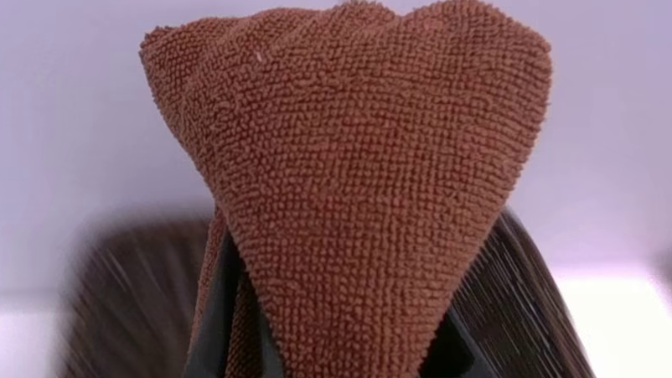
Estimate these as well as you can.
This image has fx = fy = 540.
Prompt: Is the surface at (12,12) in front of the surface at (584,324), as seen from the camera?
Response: Yes

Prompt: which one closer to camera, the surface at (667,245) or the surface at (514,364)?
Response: The surface at (514,364)

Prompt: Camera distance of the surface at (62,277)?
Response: Approximately 39.6 cm

